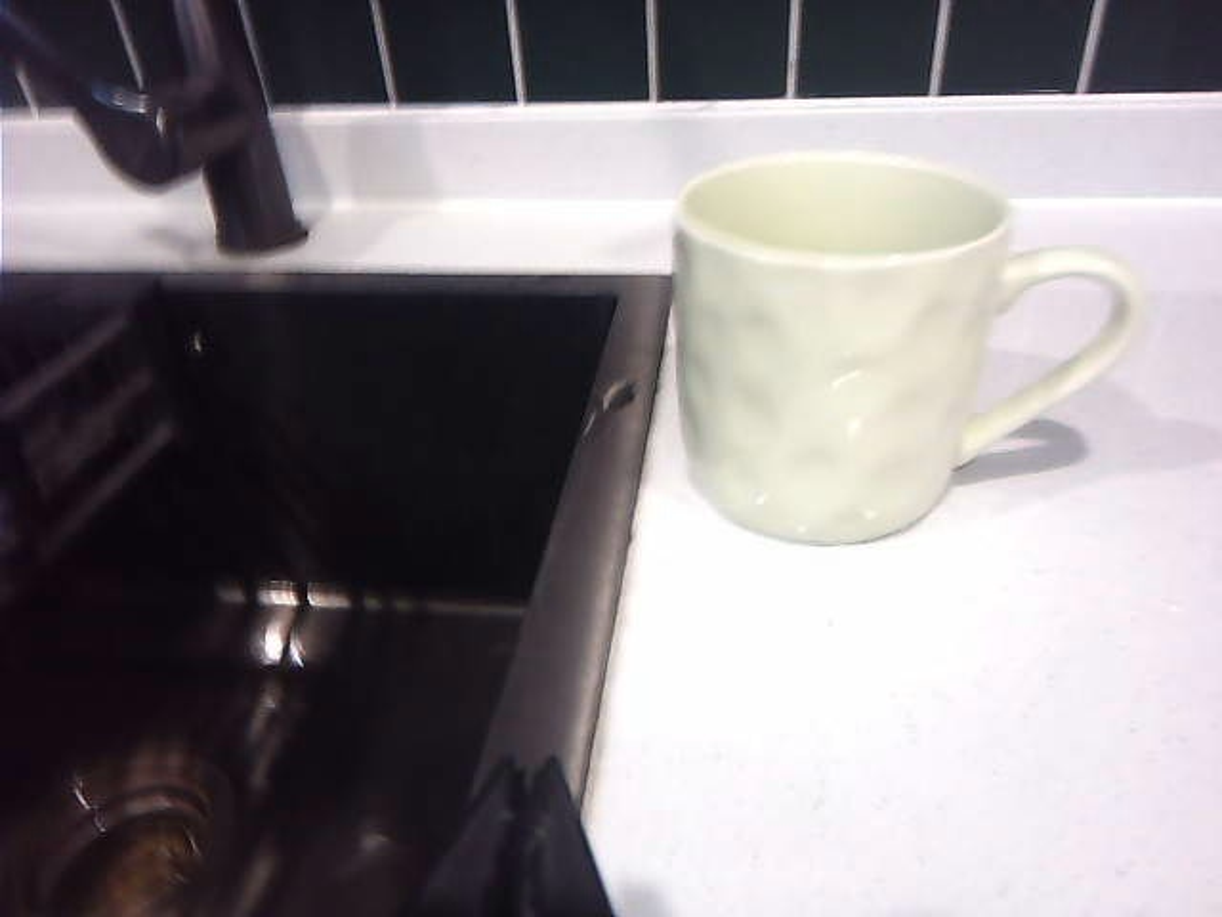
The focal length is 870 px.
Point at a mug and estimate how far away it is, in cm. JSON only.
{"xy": [841, 344], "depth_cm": 21.6}
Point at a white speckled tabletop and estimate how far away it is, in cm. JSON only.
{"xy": [917, 726], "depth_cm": 20.5}
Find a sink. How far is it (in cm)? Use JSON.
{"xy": [346, 480], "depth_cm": 47.9}
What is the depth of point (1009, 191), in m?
0.492
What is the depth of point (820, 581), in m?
0.247
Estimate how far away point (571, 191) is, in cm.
52.2
